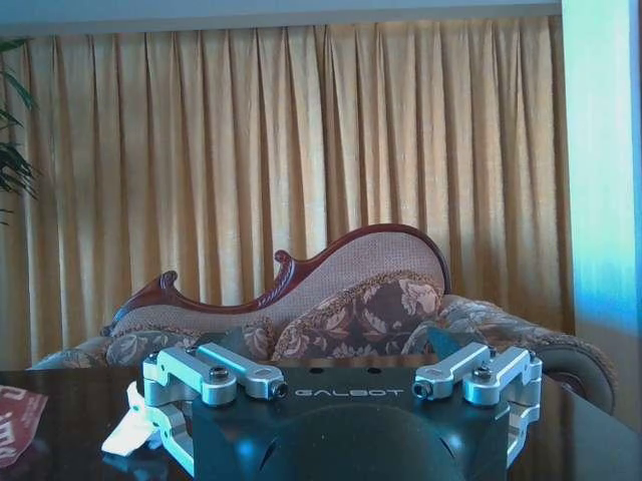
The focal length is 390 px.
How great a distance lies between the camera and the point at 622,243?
5.624 ft

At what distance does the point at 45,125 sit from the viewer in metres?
2.437

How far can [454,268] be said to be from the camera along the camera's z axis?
2499mm

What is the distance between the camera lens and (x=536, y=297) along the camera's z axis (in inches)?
98.31

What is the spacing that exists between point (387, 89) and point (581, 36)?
40.50 inches

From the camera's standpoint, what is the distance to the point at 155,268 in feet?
8.105

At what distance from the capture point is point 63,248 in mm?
2449

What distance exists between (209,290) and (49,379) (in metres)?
1.801

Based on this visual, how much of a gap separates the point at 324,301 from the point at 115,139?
1732 mm

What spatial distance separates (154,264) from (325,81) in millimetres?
1577

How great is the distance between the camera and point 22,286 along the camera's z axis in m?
2.446

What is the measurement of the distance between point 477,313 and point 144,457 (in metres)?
1.320

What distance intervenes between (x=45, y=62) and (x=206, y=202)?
4.362 feet

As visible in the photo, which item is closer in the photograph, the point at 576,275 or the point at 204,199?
the point at 576,275

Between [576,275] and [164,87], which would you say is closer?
[576,275]

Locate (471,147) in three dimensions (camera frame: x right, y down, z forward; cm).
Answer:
(99.3, -61.2, 250.0)

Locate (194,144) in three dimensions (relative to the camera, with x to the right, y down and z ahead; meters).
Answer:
(-0.765, -0.618, 2.450)

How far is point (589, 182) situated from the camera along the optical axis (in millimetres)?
1923

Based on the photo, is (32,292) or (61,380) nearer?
(61,380)

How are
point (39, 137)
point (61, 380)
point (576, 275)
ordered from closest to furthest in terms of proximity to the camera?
point (61, 380) → point (576, 275) → point (39, 137)

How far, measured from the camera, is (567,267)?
245.4 cm

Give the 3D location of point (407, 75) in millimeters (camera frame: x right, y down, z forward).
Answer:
(581, -1070, 2489)

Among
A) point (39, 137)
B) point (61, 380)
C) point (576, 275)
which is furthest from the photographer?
point (39, 137)
